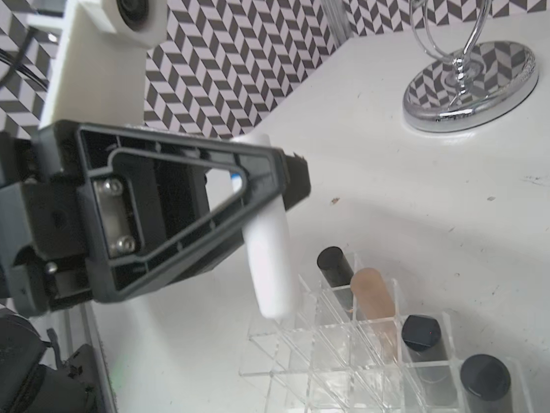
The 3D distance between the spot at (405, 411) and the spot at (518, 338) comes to 0.086 m.
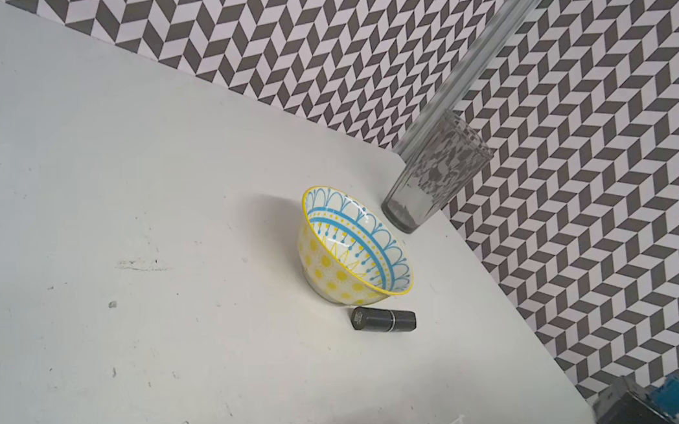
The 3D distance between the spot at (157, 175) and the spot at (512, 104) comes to 0.636 m.
